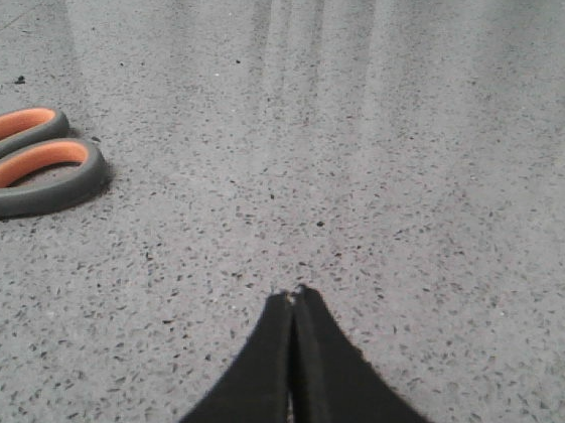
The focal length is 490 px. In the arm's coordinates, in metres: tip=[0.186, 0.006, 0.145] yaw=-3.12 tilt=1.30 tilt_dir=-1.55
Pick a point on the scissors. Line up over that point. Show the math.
Scissors: pixel (14, 144)
Spot straight below the gripper: (301, 413)
Offset right in the picture ≈ -0.126 m
Offset up in the picture ≈ 0.125 m
Picture right, in the arm's axes = (cos(yaw), sin(yaw)) = (cos(-3.12), sin(-3.12)) = (-1.000, -0.022)
Picture up, in the arm's axes = (-sin(yaw), cos(yaw)) = (0.022, -1.000)
Move = offset right × picture right + offset up × picture up = -0.126 × (-1.000, -0.022) + 0.125 × (0.022, -1.000) = (0.129, -0.122) m
Target = tip + move = (0.186, 0.006) + (0.129, -0.122) = (0.315, -0.116) m
Length of the move = √(0.129² + (-0.122)²) = 0.178 m
Already lined up (within 0.02 m)? 0.178 ≥ 0.02, so no
